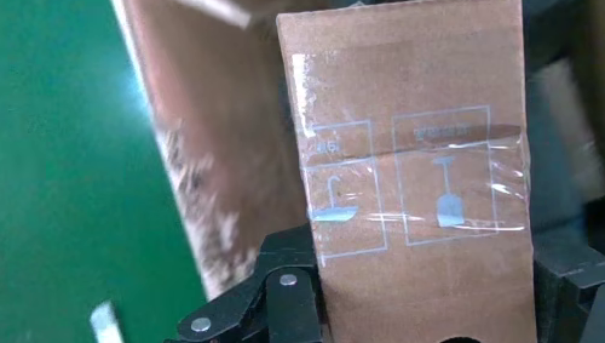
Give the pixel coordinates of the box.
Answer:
(414, 103)

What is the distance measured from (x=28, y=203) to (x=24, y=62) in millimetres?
119

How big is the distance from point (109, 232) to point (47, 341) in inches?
4.77

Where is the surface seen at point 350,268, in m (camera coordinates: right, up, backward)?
(0.012, -0.024, -0.128)

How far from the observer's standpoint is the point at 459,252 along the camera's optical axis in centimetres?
12.5

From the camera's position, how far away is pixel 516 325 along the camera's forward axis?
127 mm

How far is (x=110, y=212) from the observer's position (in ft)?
1.533

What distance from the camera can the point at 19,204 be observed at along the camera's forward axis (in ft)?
1.605

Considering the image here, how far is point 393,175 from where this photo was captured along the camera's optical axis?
12.3 centimetres

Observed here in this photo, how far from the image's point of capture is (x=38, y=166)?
482 millimetres

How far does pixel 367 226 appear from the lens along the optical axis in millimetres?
125

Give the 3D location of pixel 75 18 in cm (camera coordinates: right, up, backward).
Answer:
(-18.3, 12.4, -46.4)

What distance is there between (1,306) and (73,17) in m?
0.264

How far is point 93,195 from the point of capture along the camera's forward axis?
470mm
